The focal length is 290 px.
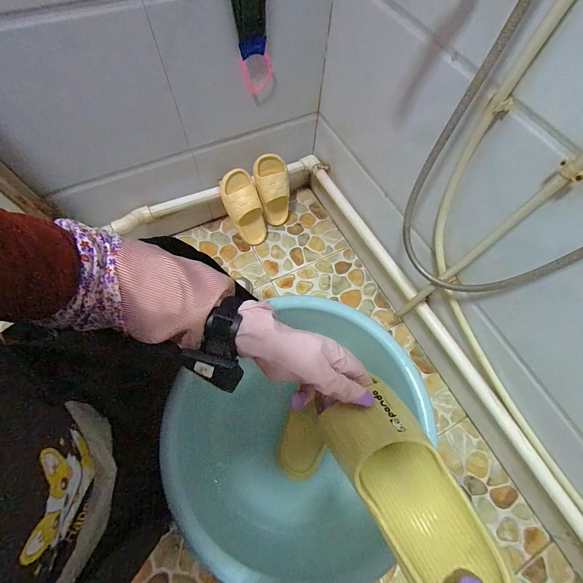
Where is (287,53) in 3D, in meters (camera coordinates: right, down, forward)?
(-0.010, -0.563, 0.676)

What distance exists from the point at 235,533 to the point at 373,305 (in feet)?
2.189

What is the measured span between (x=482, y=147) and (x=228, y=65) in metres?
0.551

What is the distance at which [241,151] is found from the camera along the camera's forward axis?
82.4 centimetres

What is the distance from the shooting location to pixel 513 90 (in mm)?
372

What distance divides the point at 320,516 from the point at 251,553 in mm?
128

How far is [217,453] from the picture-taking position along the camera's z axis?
1.669ft

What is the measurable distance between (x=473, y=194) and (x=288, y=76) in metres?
0.537

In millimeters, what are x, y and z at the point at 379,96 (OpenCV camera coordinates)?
(215, -476, 699)

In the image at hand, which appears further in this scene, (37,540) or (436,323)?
(436,323)

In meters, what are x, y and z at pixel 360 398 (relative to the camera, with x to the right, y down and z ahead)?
(0.073, 0.113, 0.302)

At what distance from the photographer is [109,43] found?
19.06 inches

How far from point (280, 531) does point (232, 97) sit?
930 mm

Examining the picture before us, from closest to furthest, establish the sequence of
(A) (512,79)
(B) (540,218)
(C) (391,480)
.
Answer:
1. (C) (391,480)
2. (A) (512,79)
3. (B) (540,218)

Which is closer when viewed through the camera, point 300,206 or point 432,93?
point 432,93

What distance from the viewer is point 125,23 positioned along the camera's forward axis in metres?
0.467

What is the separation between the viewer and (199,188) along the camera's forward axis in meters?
0.839

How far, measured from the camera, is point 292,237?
3.341 ft

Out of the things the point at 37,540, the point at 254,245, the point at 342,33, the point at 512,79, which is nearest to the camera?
the point at 37,540

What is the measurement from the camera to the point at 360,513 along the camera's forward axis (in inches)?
19.79

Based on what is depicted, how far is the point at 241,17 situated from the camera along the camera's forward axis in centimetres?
58.9

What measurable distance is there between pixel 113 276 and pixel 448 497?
15.52 inches

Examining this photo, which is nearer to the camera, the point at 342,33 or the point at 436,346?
the point at 342,33
